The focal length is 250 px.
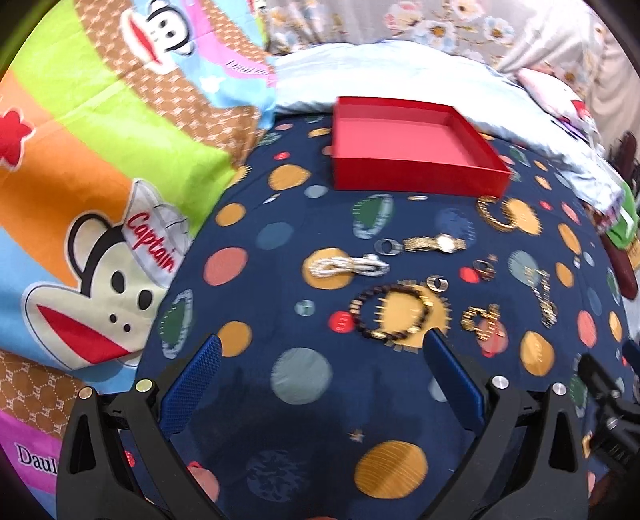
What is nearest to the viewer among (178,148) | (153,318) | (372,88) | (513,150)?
(153,318)

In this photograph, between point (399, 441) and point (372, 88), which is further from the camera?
point (372, 88)

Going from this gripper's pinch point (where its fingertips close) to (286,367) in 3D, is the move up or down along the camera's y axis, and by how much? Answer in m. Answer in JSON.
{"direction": "down", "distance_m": 0.051}

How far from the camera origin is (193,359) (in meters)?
0.08

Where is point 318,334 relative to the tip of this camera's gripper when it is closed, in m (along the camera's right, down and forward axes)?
(-0.001, 0.027, 0.067)

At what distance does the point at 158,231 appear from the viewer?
0.23 metres

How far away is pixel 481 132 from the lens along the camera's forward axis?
0.39 metres

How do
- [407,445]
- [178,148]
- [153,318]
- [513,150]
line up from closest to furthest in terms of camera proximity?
[407,445], [153,318], [178,148], [513,150]

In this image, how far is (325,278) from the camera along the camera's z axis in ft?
0.75

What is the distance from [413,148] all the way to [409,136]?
0.142 feet

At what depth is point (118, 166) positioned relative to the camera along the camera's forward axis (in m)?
0.17

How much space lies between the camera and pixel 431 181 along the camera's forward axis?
26.6cm

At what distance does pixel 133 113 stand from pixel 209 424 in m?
0.36

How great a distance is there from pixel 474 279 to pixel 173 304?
30.9 cm

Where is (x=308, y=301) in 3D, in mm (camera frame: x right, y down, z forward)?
(-10, 37, 215)

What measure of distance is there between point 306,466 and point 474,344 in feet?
0.56

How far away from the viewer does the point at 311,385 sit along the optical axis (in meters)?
0.17

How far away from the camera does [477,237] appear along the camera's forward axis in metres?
0.24

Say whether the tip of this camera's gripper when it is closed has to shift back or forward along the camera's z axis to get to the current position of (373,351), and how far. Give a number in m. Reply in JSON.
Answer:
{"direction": "forward", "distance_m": 0.055}

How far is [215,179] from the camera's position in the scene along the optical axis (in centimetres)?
31.3

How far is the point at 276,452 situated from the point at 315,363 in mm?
81

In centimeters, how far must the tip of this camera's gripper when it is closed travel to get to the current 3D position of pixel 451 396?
7.8

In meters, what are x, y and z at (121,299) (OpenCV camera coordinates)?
(-0.202, 0.041, 0.187)

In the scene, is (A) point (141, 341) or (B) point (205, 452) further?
(A) point (141, 341)

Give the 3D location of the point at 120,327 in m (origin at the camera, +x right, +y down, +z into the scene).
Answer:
(-0.199, 0.068, 0.178)

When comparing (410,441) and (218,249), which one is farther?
(218,249)

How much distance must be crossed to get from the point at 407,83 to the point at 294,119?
0.33m
